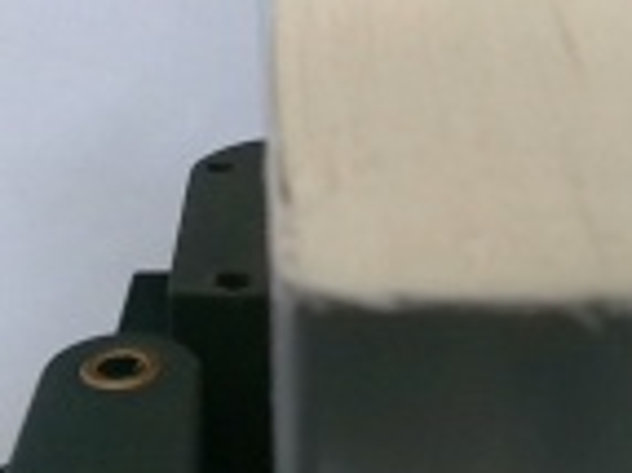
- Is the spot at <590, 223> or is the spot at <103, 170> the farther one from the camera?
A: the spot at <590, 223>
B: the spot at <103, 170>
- B: the spot at <103, 170>
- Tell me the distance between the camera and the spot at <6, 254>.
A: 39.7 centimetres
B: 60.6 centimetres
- A: 39.7 centimetres
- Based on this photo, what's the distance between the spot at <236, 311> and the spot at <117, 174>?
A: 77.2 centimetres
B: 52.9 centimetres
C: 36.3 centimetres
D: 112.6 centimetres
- C: 36.3 centimetres
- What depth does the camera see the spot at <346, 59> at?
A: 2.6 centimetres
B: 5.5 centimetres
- B: 5.5 centimetres
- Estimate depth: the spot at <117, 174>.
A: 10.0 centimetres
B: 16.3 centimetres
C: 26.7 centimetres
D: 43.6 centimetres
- D: 43.6 centimetres
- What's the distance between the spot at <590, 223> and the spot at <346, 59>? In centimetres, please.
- 1.7 centimetres.
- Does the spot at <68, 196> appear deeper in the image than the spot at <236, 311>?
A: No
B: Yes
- B: Yes
